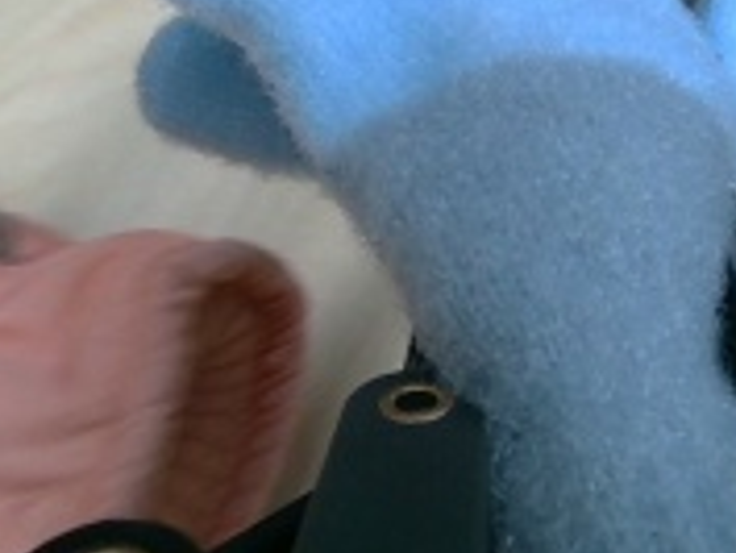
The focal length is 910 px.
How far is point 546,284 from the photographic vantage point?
0.081m

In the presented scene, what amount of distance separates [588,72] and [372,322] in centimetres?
11.7

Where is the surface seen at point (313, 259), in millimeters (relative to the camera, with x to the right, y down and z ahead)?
(-11, -4, 210)

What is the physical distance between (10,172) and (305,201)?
63 millimetres

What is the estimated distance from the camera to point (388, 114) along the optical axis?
0.096 meters

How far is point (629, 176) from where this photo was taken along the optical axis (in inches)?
3.39

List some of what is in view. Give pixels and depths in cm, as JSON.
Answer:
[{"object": "blue glove", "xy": [492, 101], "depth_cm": 9.2}]

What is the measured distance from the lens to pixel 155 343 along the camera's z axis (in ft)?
0.464

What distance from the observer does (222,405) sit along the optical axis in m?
0.169

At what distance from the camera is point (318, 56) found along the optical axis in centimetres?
10.0

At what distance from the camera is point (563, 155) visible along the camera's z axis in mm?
87

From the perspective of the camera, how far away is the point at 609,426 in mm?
74

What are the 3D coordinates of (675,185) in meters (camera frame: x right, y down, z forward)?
(0.031, -0.009, 0.088)

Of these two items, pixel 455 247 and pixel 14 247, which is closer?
pixel 455 247

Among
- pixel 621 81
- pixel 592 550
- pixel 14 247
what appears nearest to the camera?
pixel 592 550

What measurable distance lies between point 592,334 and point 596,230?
0.035 feet

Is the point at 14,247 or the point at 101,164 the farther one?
the point at 101,164

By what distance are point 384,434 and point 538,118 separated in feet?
0.118
